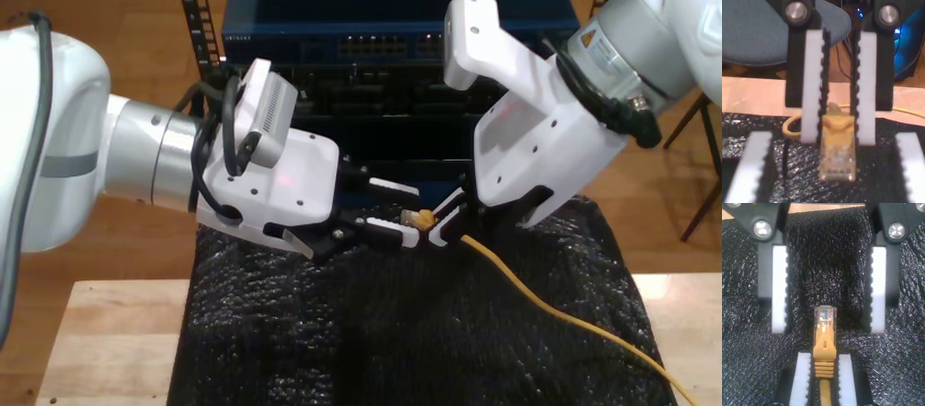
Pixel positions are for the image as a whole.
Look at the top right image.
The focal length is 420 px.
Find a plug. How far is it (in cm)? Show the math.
Pixel: (839, 152)
Edge pixels: (821, 141), (854, 142)
Span in pixels = √((854 - 821)² + (142 - 141)²) = 33 px
Real span ≈ 1.1 cm
Depth = focal length × real span / span in pixels = 420 × 1.1 / 33 = 14.0 cm
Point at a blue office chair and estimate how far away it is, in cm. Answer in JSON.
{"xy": [739, 20], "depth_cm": 133.9}
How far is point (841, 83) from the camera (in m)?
0.757
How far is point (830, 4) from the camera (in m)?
1.555
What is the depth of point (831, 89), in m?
0.740
